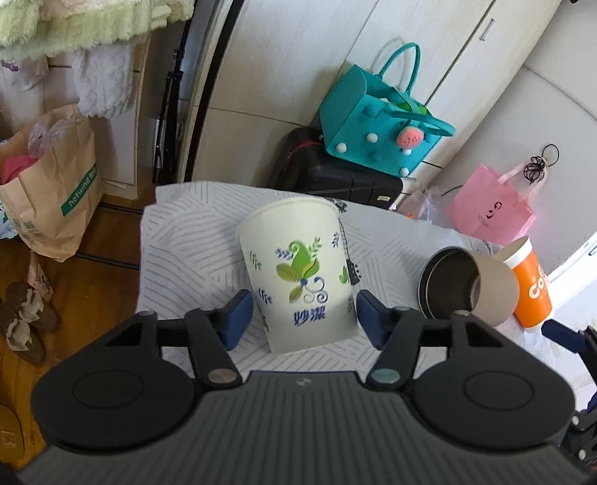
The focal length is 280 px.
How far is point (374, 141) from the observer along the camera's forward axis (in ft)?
2.11

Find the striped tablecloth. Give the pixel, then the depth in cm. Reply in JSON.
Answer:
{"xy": [179, 239], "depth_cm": 18.1}

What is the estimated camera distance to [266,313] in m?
0.14

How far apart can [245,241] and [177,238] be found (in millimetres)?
59

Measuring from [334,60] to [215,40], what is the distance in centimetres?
31.2

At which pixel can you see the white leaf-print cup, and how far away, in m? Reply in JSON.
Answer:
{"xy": [299, 276], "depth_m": 0.140}

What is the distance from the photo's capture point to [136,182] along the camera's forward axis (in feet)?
2.89

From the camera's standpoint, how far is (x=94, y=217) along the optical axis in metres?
0.80

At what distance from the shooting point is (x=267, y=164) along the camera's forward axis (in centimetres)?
86.7

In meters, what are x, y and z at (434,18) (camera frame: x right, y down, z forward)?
(0.382, -0.610, 0.551)

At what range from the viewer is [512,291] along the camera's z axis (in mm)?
220

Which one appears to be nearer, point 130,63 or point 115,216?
point 130,63

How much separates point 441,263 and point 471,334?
18.4cm

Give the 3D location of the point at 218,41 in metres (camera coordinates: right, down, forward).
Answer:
(-0.132, -0.301, 0.354)

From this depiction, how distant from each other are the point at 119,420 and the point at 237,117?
76.7 cm

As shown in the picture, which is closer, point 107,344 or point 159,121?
point 107,344

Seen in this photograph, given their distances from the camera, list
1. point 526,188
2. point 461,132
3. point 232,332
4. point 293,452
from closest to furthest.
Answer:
point 293,452 → point 232,332 → point 526,188 → point 461,132

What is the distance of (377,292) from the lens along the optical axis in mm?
232

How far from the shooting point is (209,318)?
102 mm
